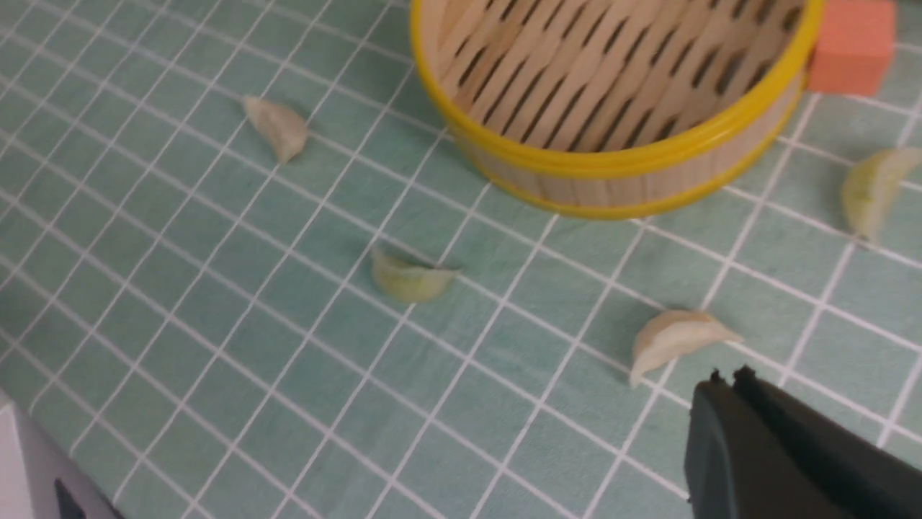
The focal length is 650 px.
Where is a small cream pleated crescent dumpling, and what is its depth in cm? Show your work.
Position in the image: (680, 330)
Opposite edges: (665, 311), (683, 354)
Span in pixels = √((683 - 665)² + (354 - 311)²) = 47 px
Real span ≈ 2.3 cm
Distance = focal length · real span / span in pixels = 650 · 2.3 / 47 = 31.8 cm
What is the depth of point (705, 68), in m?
0.377
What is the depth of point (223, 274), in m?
0.438
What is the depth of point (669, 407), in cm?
33.5
